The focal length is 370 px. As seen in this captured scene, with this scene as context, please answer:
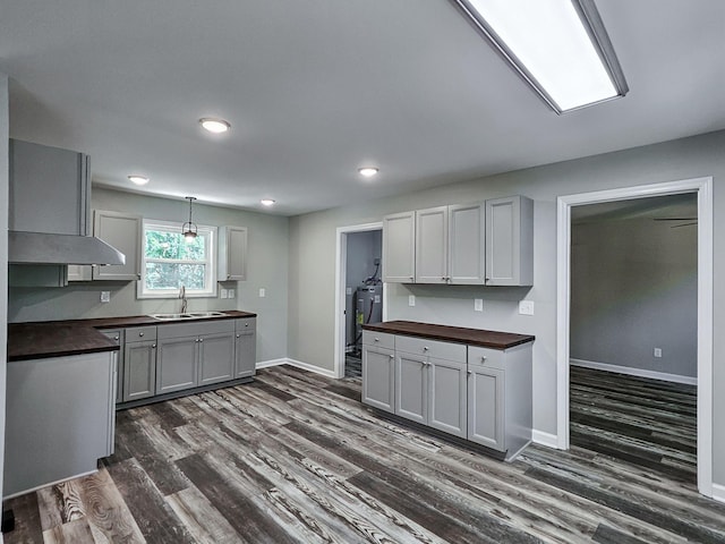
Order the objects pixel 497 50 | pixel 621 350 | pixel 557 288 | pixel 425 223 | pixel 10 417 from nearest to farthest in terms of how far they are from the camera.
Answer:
pixel 497 50, pixel 10 417, pixel 557 288, pixel 425 223, pixel 621 350

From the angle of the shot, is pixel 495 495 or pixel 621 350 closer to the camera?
pixel 495 495

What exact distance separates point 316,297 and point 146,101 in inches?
146

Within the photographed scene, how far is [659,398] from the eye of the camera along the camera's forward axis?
446cm

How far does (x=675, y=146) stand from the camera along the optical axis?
263 cm

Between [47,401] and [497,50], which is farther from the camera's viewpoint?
[47,401]

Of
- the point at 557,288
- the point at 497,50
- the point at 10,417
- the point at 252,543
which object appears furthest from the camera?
the point at 557,288

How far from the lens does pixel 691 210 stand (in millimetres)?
4977

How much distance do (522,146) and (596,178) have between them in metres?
0.71

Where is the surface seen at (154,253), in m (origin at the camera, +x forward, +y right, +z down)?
(4.80, -2.67, -0.24)

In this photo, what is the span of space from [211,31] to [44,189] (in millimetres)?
1532

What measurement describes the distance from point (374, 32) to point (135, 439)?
11.7 ft

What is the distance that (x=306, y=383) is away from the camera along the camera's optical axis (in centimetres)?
491

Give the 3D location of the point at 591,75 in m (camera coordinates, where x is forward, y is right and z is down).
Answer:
(1.72, 1.06, -0.90)

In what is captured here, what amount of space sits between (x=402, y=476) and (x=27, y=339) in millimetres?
3040

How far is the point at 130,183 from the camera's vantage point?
13.2ft

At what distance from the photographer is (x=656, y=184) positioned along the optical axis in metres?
2.71

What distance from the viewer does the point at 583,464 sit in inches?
113

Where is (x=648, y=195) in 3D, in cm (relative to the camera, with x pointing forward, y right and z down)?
(275, 210, -56)

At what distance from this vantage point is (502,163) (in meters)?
3.24

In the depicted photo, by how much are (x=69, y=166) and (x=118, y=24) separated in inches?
47.7

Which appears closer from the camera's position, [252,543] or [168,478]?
[252,543]

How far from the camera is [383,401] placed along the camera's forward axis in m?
3.74
